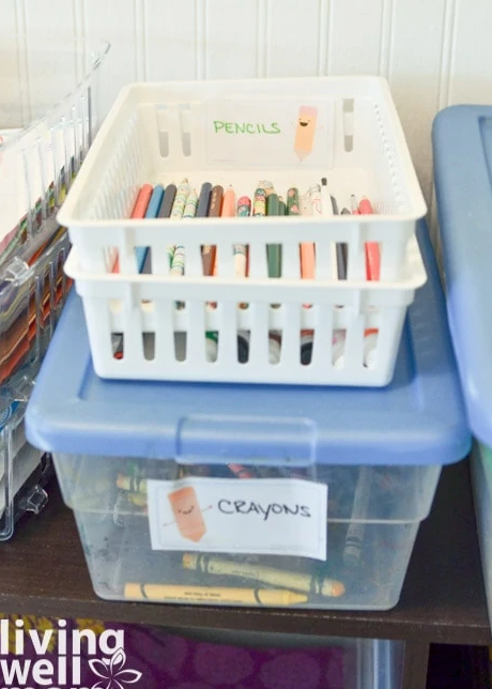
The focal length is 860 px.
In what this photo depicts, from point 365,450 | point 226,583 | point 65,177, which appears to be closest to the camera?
point 365,450

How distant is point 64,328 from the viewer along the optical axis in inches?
25.6

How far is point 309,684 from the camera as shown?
3.01 feet

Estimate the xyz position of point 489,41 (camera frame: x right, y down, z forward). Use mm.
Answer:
(236, -294, 833)

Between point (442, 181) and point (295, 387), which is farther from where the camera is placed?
point (442, 181)

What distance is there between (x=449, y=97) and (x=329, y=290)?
43 centimetres

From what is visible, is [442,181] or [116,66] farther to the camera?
[116,66]

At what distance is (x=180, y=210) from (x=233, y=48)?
23cm

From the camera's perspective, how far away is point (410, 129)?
881 mm

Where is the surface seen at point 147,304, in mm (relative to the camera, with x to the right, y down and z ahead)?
(-65, -26, 568)

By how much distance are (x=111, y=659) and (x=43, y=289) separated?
1.47 ft

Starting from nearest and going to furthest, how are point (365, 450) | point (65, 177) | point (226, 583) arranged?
1. point (365, 450)
2. point (226, 583)
3. point (65, 177)

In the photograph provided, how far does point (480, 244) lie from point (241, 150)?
0.95ft

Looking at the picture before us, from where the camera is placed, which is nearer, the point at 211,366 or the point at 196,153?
the point at 211,366

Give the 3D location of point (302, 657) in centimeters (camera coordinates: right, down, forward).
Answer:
(6, 34, 93)

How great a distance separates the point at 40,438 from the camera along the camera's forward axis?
557mm

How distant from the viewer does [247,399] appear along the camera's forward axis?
0.57 m

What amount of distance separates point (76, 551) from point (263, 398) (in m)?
0.24

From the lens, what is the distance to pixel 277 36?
0.84m

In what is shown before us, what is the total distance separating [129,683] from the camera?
933 mm

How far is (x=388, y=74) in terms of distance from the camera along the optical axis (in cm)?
86

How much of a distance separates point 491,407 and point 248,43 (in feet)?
1.67

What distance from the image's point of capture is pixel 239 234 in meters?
0.53
